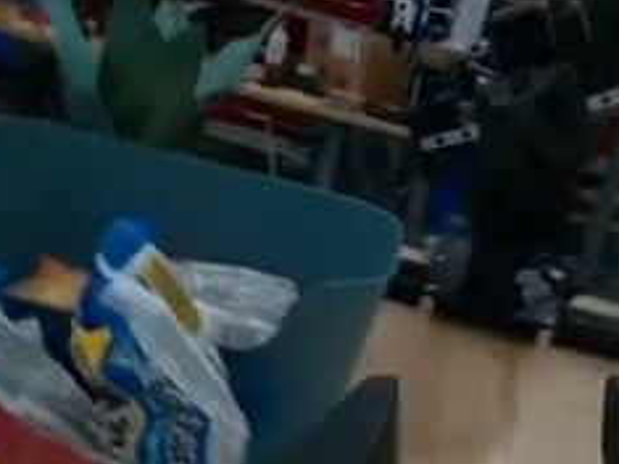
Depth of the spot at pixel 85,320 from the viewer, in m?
The depth is 0.327 meters.
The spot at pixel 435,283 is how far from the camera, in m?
Roughly 0.801 meters.
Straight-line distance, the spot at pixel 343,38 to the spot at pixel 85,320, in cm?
roughly 350.7 centimeters
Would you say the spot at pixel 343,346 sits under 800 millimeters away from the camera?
yes
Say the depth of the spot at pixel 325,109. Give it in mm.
It's about 3585 millimeters away.
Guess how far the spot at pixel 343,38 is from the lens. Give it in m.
I'd say 3.718 meters.
